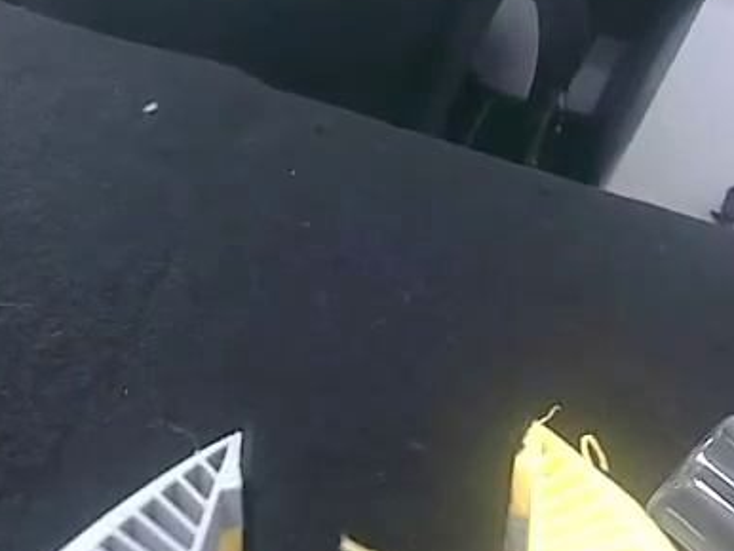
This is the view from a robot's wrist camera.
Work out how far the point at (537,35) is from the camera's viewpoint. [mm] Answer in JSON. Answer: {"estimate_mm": 989}
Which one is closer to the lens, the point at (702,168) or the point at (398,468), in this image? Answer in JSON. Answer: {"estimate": "point at (398,468)"}
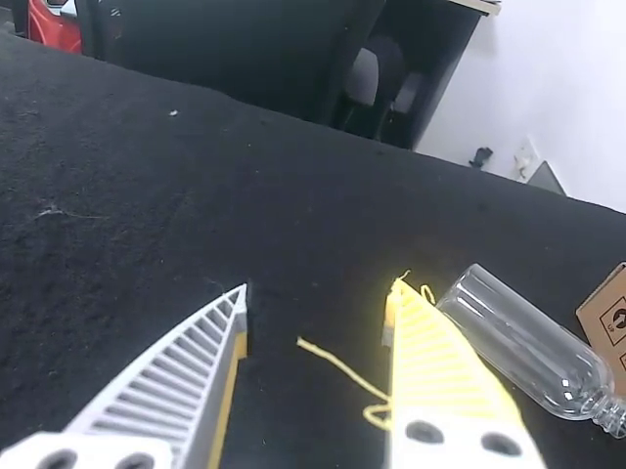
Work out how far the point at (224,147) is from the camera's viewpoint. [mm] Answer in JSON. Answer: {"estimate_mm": 372}
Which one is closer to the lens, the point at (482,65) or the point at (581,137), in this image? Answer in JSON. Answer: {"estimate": "point at (581,137)"}
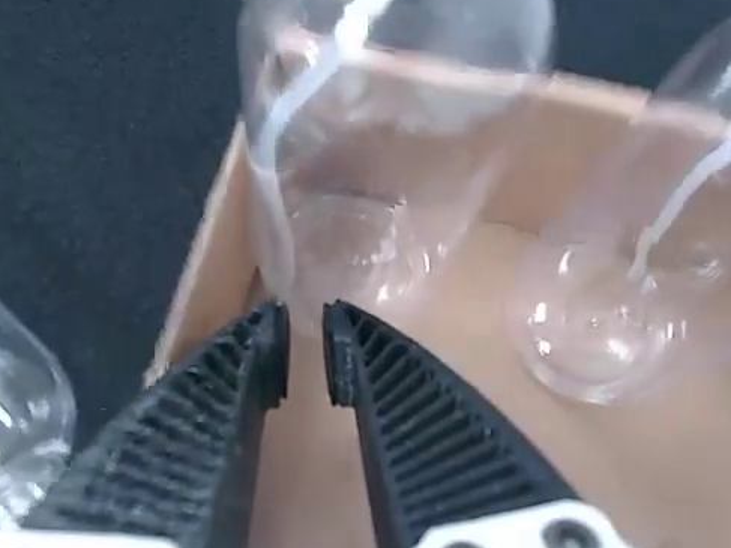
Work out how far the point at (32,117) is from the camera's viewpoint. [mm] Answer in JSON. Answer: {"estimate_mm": 170}
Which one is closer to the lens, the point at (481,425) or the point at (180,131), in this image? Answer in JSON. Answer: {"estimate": "point at (481,425)"}
